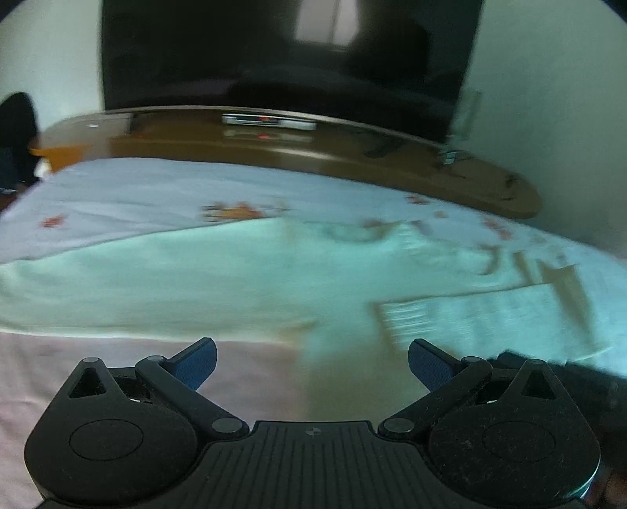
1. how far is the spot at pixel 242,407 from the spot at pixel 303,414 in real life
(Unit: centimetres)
3.9 centimetres
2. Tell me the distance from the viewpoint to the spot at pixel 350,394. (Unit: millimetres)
It's about 184 millimetres away.
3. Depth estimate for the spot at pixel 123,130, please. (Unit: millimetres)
Roughly 778 millimetres from the viewpoint.
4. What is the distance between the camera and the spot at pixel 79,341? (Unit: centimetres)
Approximately 16.8 centimetres.
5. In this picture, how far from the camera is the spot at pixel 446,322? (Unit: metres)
It's about 0.244 metres away.
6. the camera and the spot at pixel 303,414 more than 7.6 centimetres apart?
Yes
